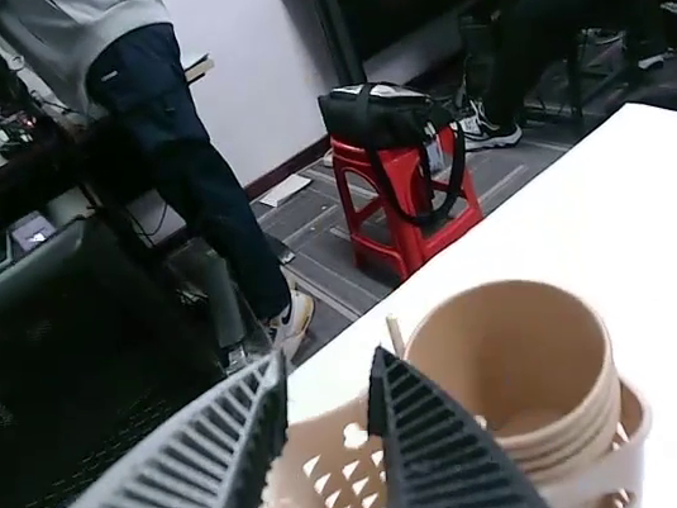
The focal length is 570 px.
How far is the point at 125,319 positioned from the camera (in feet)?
1.91

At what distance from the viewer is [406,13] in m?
2.17

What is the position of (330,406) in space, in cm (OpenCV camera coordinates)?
(-0.6, 10.9, 41.2)

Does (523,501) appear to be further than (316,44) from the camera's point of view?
No

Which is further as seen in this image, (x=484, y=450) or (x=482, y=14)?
(x=482, y=14)

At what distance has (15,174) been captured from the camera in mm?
981

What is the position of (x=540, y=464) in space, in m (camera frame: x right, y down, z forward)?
(0.067, 0.070, 0.196)

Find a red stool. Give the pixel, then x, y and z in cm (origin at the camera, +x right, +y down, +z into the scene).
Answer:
(401, 202), at (14.4, -11.9, 132.2)

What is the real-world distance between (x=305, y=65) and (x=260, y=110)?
242 mm

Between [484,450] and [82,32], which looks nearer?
[484,450]

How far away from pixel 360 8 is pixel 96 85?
4.350 feet

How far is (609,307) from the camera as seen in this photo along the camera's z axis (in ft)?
1.35

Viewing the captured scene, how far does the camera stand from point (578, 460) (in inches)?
7.88

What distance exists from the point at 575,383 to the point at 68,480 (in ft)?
1.95

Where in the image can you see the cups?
(521, 360)

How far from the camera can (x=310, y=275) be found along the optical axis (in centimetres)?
173.4

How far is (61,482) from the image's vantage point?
62.8 cm

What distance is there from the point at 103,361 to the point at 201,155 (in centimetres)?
55.6

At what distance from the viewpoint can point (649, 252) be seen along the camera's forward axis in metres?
0.43
